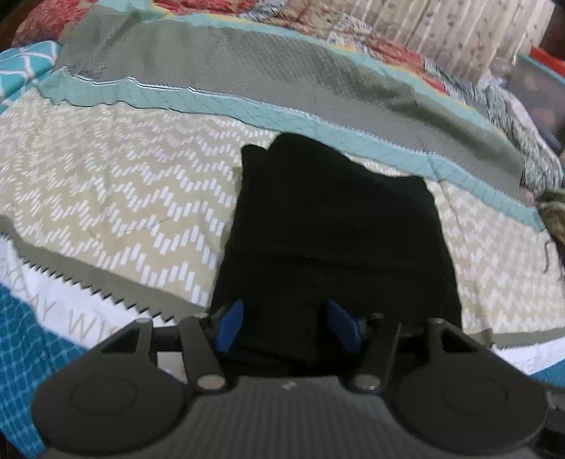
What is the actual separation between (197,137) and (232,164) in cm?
6.6

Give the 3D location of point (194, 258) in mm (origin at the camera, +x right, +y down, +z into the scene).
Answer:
(-72, 12, 195)

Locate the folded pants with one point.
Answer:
[328,226]

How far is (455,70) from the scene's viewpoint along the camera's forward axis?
95.7 cm

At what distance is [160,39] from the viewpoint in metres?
0.40

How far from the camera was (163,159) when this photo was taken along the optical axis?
0.25 meters

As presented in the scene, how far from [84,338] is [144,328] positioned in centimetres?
9.8

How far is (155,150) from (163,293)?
178 mm

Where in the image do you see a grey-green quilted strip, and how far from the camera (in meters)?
(283, 67), 0.458 meters

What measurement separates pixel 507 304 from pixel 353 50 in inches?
24.01

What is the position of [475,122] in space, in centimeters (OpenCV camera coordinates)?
(51.1, -33.0, 52.7)

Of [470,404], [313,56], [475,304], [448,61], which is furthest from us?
[448,61]

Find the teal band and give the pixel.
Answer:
(247,109)

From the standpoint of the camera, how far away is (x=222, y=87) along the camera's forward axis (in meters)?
0.40

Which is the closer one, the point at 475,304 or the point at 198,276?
the point at 198,276

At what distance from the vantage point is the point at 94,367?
0.178ft

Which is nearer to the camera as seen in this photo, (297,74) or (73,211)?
(73,211)

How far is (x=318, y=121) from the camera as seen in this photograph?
15.70 inches

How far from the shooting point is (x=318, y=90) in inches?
18.47

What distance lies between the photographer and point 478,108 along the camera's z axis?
674 millimetres

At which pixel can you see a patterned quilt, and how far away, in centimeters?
(117, 198), 20.3 centimeters
